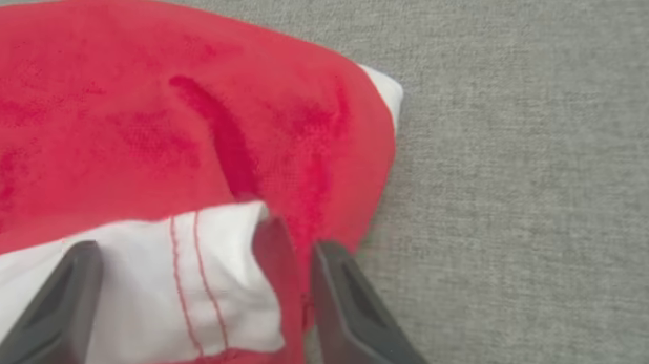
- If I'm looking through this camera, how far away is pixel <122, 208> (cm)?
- Roughly 13.1 centimetres
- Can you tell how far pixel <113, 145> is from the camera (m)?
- Roughly 0.144 metres
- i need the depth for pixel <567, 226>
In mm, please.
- Roughly 147 millimetres
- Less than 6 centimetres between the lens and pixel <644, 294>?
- No
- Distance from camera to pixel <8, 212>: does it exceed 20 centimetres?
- No
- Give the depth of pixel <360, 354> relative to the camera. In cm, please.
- Roughly 8.0 centimetres
